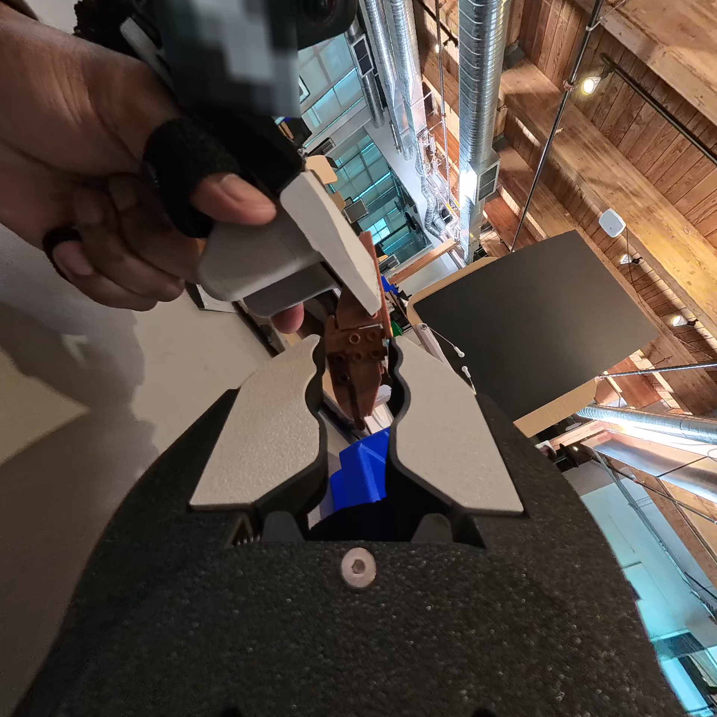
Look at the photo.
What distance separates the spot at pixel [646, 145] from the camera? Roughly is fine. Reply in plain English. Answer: Depth: 2.65 metres.
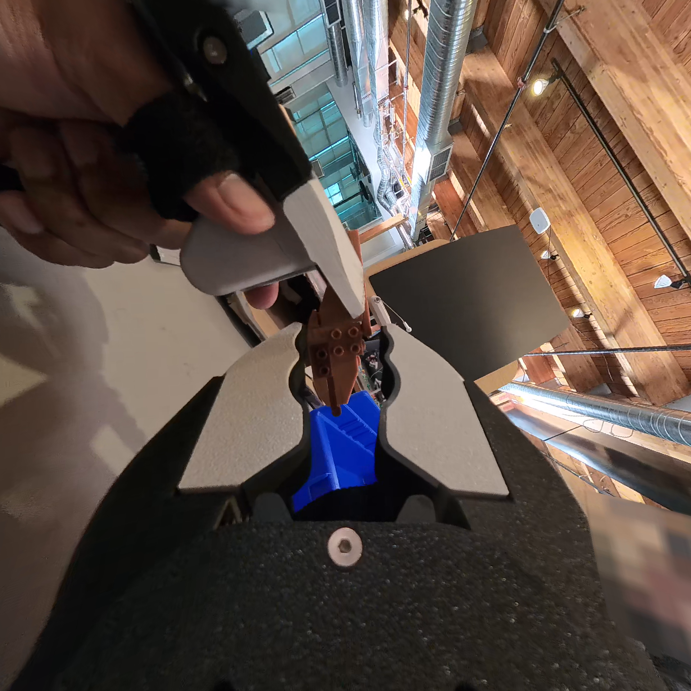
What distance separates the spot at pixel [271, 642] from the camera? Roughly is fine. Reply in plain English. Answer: Depth: 0.04 metres.
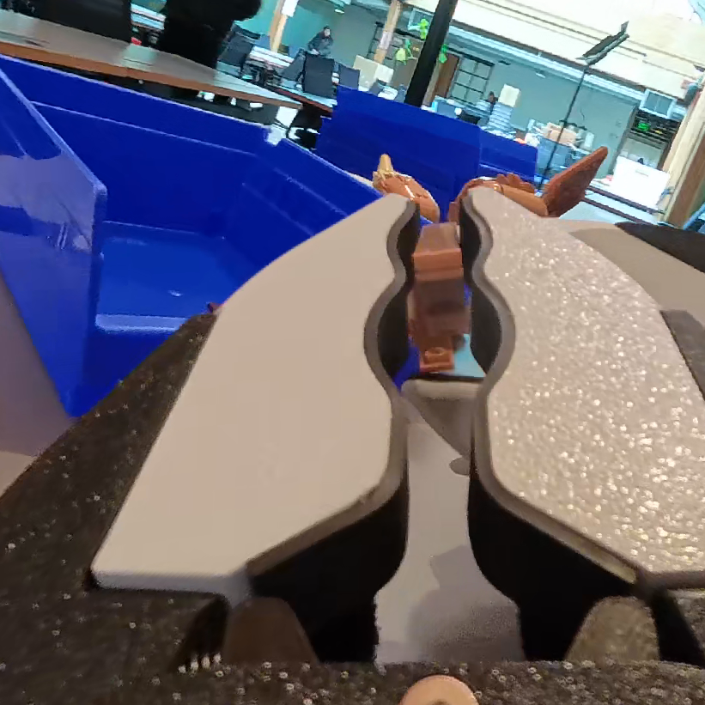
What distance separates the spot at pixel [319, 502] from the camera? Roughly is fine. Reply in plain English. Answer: Depth: 0.07 metres.
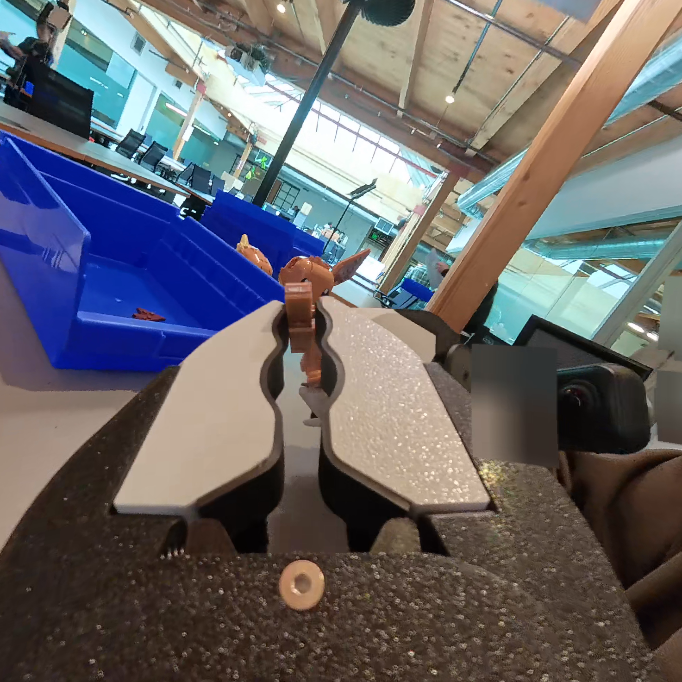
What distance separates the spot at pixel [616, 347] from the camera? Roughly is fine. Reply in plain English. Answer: Depth: 4.02 metres.
